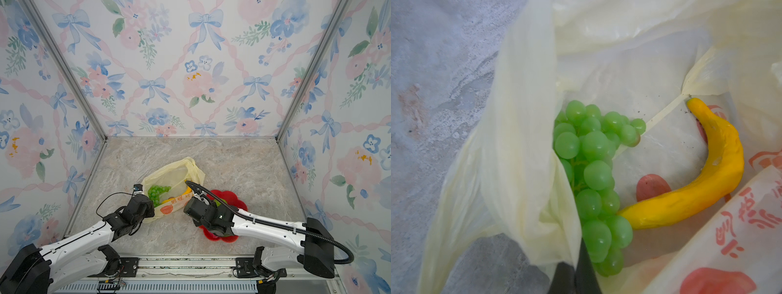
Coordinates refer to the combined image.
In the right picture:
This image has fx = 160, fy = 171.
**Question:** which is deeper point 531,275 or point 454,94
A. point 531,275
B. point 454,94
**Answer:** B

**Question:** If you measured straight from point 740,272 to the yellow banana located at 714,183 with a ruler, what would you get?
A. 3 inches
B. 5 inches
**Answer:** A

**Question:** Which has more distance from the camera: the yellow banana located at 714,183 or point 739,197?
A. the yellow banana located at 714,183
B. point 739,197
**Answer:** A

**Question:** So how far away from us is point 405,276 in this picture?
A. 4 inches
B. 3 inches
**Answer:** A

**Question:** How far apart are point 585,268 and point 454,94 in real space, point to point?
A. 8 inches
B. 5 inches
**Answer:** A

